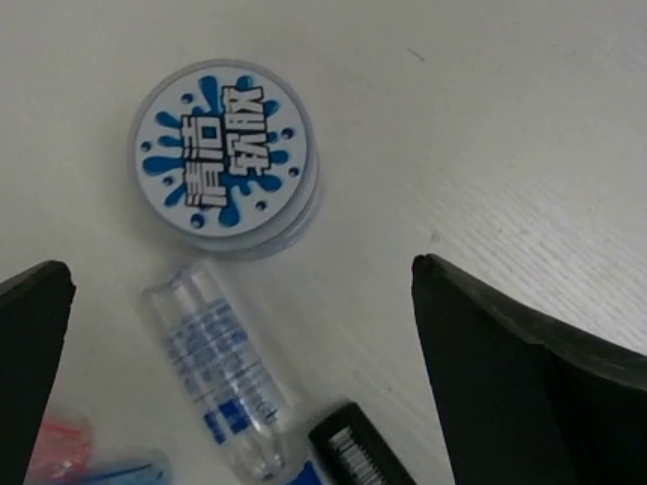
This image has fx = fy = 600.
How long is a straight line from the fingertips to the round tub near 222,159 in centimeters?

5.6 cm

